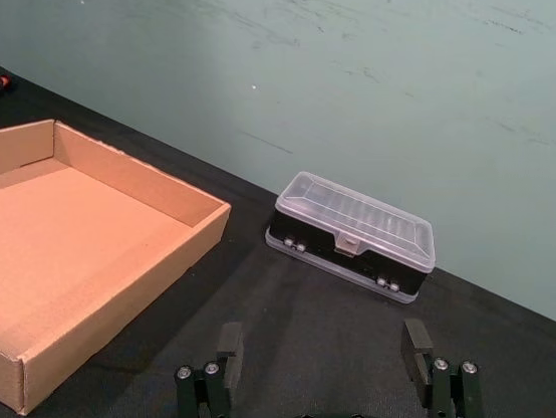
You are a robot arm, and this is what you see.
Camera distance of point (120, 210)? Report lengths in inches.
The camera is 14.3 in from point (120, 210).
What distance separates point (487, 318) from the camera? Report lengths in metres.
0.387 m.
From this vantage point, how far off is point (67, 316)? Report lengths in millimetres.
Around 254 mm.
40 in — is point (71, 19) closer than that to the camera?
yes
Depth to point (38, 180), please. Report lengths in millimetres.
About 365 mm.
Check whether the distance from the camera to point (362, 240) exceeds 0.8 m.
no
